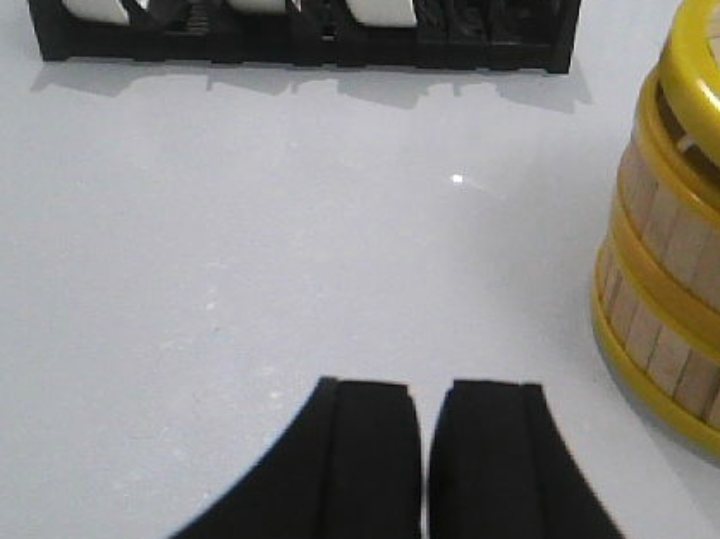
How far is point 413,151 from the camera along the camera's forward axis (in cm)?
57.4

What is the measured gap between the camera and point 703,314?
0.353 meters

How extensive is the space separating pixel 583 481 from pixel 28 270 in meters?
0.446

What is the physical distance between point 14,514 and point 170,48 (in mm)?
387

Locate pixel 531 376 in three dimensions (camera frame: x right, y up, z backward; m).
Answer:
(0.088, -0.055, -0.427)

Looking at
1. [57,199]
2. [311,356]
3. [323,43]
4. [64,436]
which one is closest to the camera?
[64,436]

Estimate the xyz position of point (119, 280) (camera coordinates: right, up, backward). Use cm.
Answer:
(-13.2, -0.6, -48.0)

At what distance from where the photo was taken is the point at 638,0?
29.57 inches

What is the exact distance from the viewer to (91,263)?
0.491m

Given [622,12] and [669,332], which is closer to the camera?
[669,332]

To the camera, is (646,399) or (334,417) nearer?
(334,417)

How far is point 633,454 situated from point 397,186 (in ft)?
0.765

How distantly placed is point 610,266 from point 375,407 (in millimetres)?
344

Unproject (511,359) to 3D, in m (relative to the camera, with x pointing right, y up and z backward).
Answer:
(0.079, -0.047, -0.434)

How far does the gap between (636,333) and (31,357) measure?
299mm

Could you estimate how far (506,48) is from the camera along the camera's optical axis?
64.2cm

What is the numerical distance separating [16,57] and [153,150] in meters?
0.169

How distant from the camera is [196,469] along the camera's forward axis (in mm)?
388

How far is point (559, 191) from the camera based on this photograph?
0.542 metres

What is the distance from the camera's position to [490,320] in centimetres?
45.5

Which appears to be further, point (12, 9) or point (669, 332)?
point (12, 9)

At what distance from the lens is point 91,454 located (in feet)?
1.296

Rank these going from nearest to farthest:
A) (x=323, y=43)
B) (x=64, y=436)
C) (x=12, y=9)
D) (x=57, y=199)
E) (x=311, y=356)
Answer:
(x=64, y=436) → (x=311, y=356) → (x=57, y=199) → (x=323, y=43) → (x=12, y=9)
